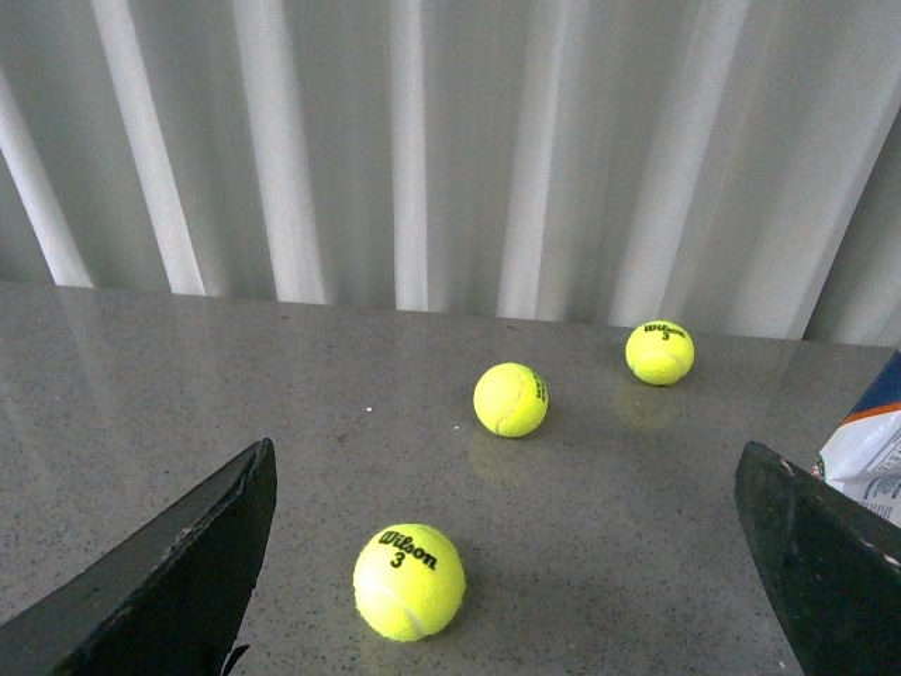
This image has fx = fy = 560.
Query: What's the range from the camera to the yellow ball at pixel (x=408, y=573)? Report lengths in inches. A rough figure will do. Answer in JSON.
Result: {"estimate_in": 13}
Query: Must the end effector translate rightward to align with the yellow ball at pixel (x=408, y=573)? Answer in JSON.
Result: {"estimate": false}
